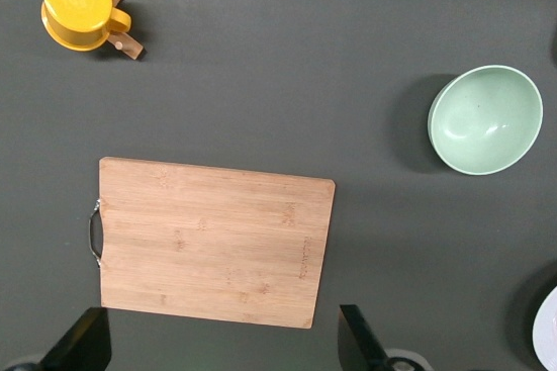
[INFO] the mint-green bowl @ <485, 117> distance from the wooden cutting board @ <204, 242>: 0.424 m
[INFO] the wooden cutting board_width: 0.326 m
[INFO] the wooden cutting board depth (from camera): 0.579 m
